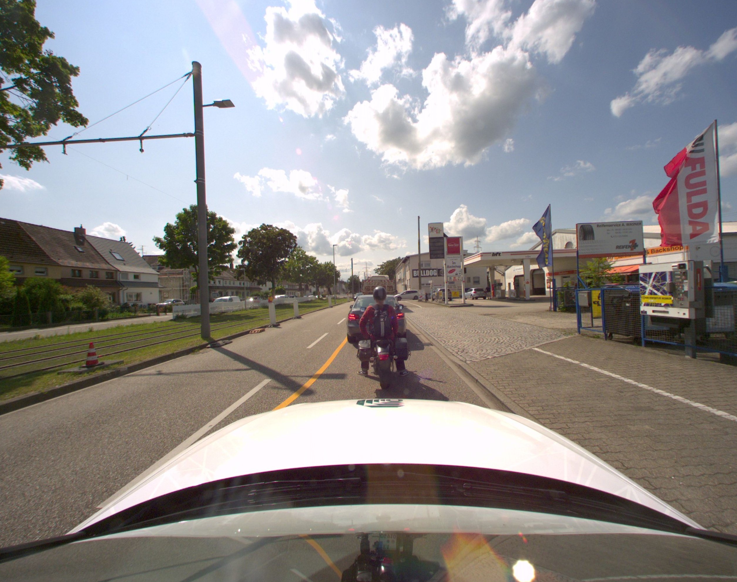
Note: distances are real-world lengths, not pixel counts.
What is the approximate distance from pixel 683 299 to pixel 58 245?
50.1m

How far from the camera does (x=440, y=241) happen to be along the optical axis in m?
25.4

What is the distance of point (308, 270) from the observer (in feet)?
199

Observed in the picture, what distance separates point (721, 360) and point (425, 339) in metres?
6.11

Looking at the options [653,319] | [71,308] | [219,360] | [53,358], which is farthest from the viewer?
[71,308]

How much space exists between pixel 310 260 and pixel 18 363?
51.7 m

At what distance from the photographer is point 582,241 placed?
808cm

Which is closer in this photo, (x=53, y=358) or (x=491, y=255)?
(x=53, y=358)

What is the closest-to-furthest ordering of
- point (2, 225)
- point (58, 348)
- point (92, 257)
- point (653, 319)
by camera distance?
point (653, 319), point (58, 348), point (2, 225), point (92, 257)

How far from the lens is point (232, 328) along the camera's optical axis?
14652 millimetres

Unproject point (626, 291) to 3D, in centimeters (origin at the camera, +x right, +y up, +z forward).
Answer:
(607, -1, 652)

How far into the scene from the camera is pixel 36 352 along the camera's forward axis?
383 inches

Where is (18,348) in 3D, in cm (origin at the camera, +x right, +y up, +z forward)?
(-1251, -205, 1049)

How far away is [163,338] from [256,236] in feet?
96.5

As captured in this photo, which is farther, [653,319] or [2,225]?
[2,225]

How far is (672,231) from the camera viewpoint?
29.4 feet

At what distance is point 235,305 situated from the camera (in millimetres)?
30203

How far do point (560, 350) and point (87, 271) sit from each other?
151 feet

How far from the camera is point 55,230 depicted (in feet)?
113

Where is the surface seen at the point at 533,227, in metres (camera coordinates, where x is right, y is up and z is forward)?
(9.98, 3.79, 16.88)

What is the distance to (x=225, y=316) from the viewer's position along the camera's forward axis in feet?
81.2

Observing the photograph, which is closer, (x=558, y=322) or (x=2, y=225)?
(x=558, y=322)

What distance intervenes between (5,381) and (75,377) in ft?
5.73
